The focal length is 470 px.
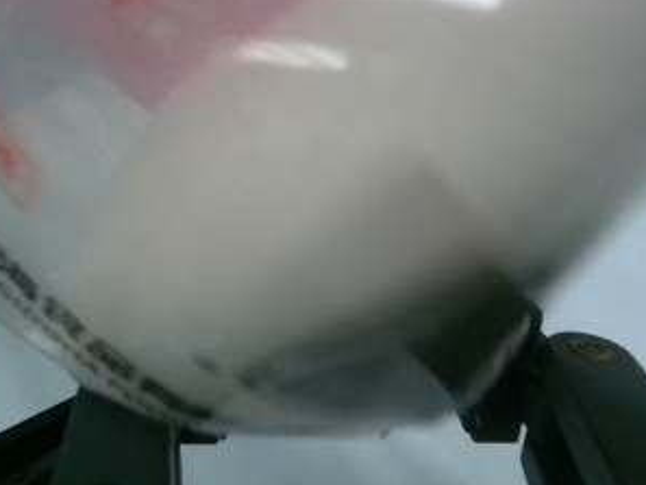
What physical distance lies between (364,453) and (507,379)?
0.249 feet

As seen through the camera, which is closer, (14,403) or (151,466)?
(151,466)

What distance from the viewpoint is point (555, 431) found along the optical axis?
6.7 cm

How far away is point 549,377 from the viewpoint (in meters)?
0.070

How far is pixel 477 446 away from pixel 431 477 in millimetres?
16

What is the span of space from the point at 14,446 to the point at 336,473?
0.324 ft

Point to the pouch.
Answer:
[268, 183]

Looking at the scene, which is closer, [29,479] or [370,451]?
[29,479]

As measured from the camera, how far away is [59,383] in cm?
17.2

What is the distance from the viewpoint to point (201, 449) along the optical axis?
14.8 centimetres

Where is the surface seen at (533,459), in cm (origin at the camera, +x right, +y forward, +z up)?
(3.1, 7.0, -3.2)

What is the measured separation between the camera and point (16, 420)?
16.5 cm

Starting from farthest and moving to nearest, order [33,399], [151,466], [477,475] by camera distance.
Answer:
1. [33,399]
2. [477,475]
3. [151,466]

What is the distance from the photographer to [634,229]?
175 millimetres

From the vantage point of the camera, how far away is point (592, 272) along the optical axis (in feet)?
0.545

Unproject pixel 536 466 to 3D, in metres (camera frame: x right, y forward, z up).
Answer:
(0.031, 0.069, -0.032)

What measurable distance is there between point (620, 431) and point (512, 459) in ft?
0.284

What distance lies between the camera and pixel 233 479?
5.54 inches
